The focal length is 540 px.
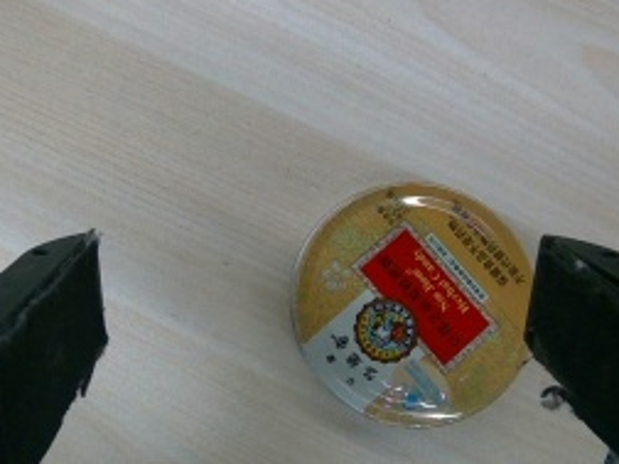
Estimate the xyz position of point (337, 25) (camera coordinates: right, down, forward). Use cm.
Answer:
(0.9, -7.1, 18.4)

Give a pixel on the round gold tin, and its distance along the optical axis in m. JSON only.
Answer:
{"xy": [411, 303], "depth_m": 0.155}

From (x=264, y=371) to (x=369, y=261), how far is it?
0.052 metres

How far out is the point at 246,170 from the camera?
17.8cm

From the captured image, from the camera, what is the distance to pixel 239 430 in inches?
6.74

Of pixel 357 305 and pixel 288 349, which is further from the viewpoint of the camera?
pixel 288 349

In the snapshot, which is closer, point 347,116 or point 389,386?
point 389,386

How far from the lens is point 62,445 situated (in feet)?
0.545

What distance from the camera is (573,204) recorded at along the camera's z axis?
18.6 centimetres

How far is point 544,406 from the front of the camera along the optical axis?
0.591 ft

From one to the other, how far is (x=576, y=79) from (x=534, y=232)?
5.5 cm

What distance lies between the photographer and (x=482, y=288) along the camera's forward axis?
15.8 centimetres

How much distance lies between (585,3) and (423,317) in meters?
0.127

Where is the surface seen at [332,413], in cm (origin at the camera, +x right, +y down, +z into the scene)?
(0.7, 5.9, 17.4)

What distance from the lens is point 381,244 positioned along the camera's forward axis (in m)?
0.155

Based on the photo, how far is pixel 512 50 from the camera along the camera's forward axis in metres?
0.188

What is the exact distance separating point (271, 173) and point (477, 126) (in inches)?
2.82
